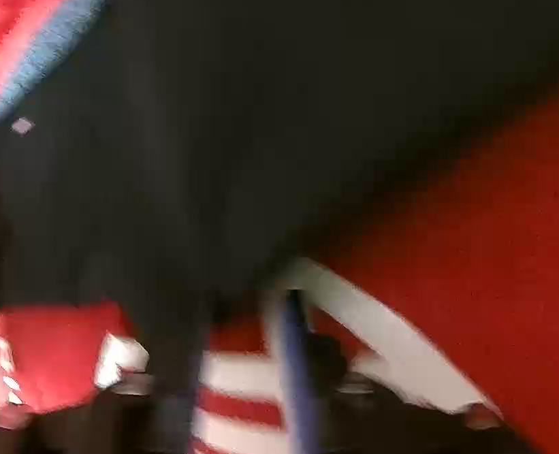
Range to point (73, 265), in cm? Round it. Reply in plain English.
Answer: The camera sees point (73, 265) at a depth of 22 cm.
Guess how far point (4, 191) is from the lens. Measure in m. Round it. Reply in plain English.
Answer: Point (4, 191) has a depth from the camera of 0.28 m.
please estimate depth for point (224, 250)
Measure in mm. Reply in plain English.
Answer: Seen from the camera, point (224, 250) lies at a depth of 148 mm.
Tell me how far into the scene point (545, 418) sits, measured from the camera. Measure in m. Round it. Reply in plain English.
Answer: The distance between the lens and point (545, 418) is 0.09 m.
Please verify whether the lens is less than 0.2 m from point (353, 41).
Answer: yep
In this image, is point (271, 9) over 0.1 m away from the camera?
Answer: yep
